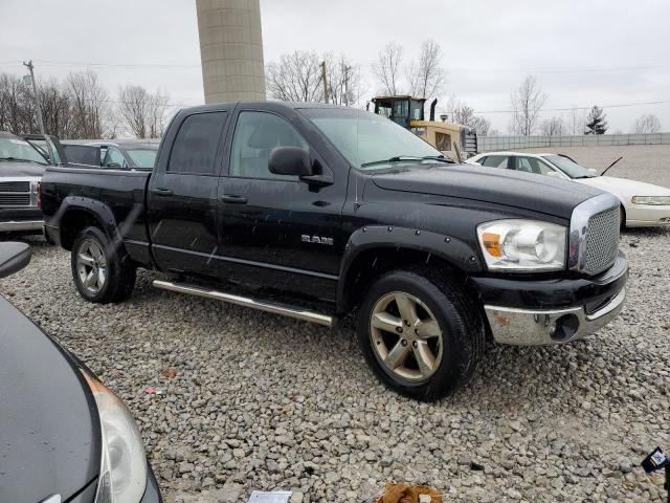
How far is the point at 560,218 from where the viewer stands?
2.81 m

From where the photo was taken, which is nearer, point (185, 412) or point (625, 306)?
point (185, 412)

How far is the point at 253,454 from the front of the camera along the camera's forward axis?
109 inches

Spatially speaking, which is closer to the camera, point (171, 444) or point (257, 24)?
point (171, 444)

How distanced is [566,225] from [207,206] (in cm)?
256

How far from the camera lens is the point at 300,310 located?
11.8ft

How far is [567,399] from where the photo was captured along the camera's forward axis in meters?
3.24

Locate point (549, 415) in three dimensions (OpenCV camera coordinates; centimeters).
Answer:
(127, 97, 309)

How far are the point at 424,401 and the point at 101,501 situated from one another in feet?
6.97

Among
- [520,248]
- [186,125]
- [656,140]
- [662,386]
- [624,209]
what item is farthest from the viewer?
[656,140]

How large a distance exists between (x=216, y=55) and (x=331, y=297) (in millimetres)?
28559

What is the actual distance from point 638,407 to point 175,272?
141 inches

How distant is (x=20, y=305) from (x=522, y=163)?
27.1ft

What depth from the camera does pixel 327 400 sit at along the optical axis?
329 centimetres

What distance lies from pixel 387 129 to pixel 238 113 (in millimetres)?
1205

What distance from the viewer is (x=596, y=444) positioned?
2799mm

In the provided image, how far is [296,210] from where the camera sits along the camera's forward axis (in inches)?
139

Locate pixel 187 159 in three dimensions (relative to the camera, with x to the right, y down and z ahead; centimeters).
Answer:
(-122, -76, 432)

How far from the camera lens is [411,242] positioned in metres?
3.02

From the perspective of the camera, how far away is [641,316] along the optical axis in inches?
180

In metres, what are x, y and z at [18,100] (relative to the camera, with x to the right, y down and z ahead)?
(-35.56, -16.99, 58.44)

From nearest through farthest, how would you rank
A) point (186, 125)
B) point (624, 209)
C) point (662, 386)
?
point (662, 386), point (186, 125), point (624, 209)

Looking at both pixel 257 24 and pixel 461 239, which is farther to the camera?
pixel 257 24
